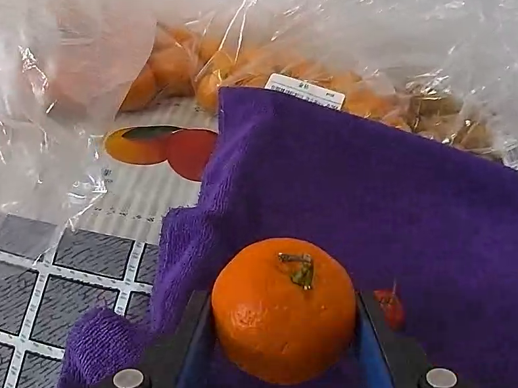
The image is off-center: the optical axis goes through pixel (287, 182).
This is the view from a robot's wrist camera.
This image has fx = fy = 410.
<question>Hey, could you tell me where the large orange mandarin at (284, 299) sits relative to the gripper camera? Give me x, y, z in centimetres, with the axes defined as x right, y down, z forward.</question>
<answer>[0.0, 2.6, 10.4]</answer>
